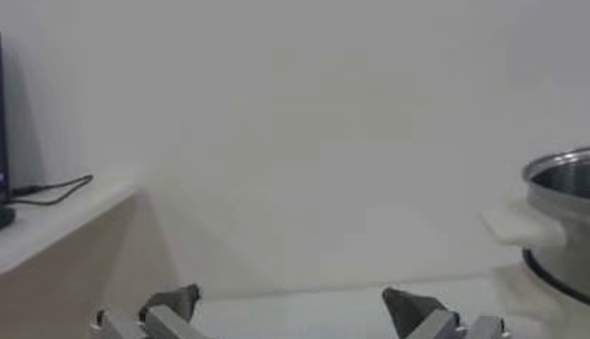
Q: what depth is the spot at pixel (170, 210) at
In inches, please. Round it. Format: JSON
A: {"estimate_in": 29}
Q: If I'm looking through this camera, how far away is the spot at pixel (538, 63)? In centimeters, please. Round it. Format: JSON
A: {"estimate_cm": 68}
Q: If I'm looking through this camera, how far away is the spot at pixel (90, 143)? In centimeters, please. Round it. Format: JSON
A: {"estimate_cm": 74}
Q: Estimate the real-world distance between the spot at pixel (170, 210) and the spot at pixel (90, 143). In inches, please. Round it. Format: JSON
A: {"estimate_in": 6}
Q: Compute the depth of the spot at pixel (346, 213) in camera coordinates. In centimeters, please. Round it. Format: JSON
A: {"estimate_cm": 73}
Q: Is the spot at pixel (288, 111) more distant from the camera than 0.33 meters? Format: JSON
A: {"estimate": true}
